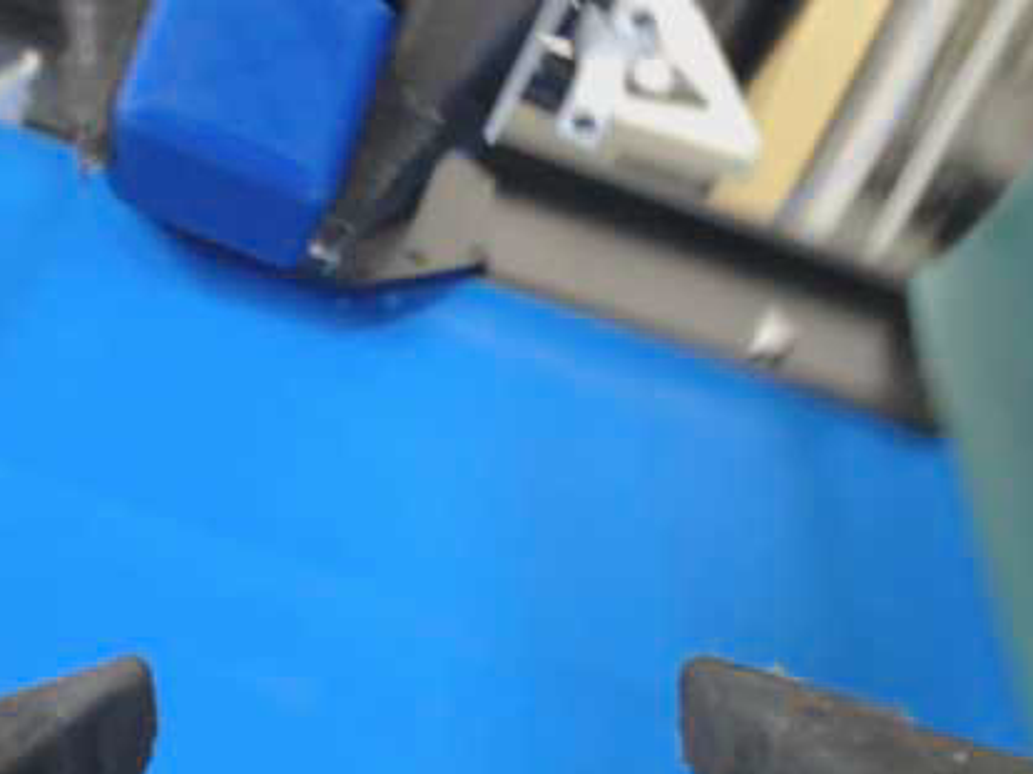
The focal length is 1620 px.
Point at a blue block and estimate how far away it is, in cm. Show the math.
Location: (247, 93)
Opposite edges: (133, 67), (355, 143)
Span in pixels = sqrt((355 - 133)**2 + (143 - 67)**2) = 235 px
Physical span ~ 3.8 cm
Depth = focal length * physical span / span in pixels = 1620 * 3.8 / 235 = 26.2 cm
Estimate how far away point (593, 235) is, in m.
0.838
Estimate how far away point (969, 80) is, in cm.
213.9
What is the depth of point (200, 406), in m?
0.633
